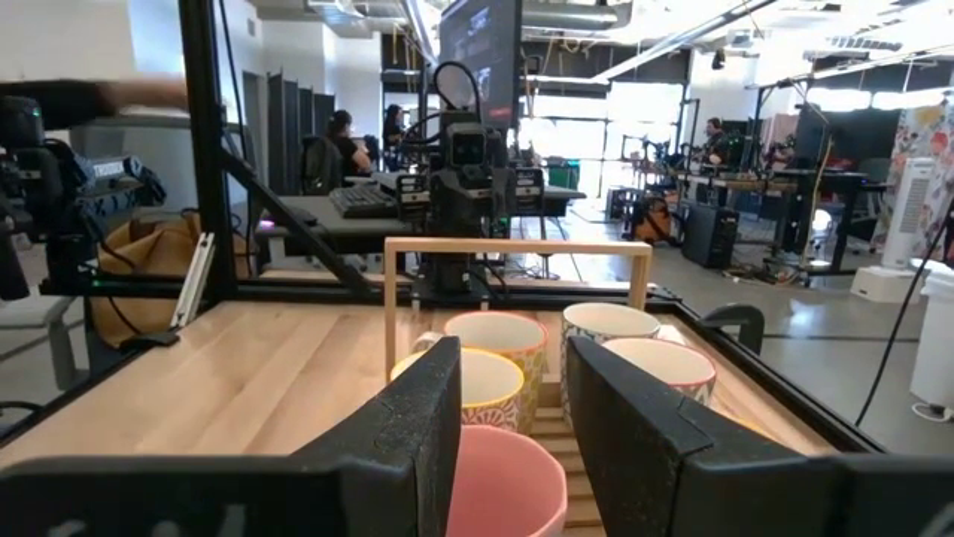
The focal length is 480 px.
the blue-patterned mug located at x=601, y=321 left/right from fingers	10.5 centimeters right.
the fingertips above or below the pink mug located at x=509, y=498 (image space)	Above.
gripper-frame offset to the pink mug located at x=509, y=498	0.9 centimeters right, then 15.5 centimeters down, then 11.1 centimeters forward.
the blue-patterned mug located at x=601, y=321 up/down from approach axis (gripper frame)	13.8 centimeters down.
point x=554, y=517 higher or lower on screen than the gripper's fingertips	Lower.
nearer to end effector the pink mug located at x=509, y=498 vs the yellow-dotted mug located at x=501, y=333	The pink mug.
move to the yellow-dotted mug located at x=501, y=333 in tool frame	1.2 centimeters right, then 12.7 centimeters down, then 25.6 centimeters forward.
